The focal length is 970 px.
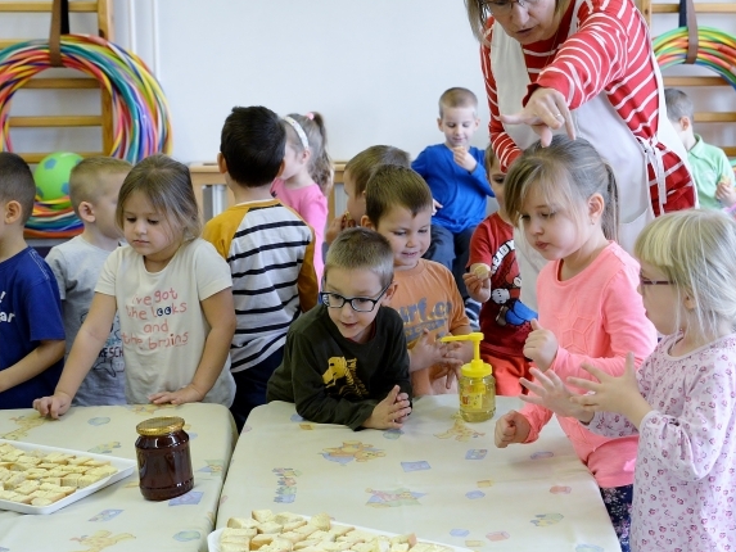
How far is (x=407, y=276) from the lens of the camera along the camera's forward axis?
245 cm

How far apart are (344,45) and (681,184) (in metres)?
3.05

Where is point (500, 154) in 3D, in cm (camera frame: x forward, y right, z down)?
(222, 30, -28)

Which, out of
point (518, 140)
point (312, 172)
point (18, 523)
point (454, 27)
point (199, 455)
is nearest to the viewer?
point (18, 523)

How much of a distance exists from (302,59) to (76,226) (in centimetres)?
137

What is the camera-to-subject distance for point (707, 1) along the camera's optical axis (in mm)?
4827

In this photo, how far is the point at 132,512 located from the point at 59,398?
619mm

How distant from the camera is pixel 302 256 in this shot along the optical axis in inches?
103

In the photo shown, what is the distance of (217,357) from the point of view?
7.40 ft

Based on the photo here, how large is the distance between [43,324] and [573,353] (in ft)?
4.14

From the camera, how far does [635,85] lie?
1.96 metres

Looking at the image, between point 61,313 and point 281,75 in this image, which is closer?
point 61,313

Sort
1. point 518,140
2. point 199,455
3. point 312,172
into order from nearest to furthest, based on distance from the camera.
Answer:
point 199,455 < point 518,140 < point 312,172

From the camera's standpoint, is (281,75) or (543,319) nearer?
(543,319)

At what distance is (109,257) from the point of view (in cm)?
236

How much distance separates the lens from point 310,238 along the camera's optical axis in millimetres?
2645

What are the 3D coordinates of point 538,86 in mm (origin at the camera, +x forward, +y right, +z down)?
(1693, 299, -332)

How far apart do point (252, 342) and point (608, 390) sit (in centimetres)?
128

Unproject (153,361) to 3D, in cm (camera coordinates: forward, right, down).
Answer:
(230, -50, 20)

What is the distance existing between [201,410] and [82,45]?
9.49ft

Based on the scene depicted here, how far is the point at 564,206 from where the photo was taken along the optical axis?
176 centimetres

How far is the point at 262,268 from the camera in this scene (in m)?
2.55

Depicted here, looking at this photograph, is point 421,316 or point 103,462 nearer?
point 103,462
